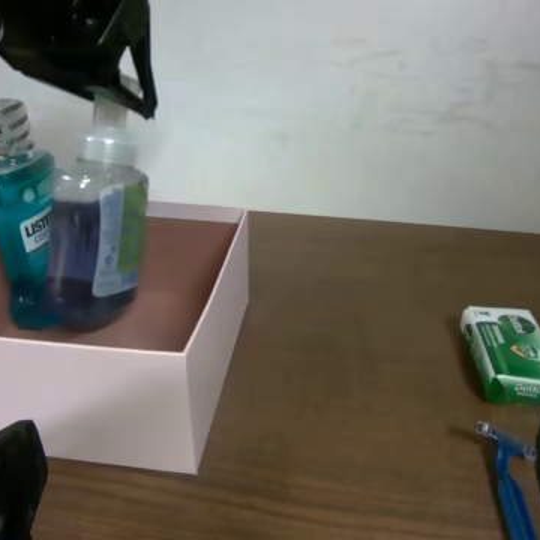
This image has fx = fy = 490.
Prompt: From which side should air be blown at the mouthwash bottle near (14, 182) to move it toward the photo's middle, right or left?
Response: left

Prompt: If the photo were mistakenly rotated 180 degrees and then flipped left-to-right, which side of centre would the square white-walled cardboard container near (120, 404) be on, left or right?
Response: left

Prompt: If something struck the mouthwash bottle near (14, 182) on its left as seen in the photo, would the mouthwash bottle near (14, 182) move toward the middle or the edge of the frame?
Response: the middle

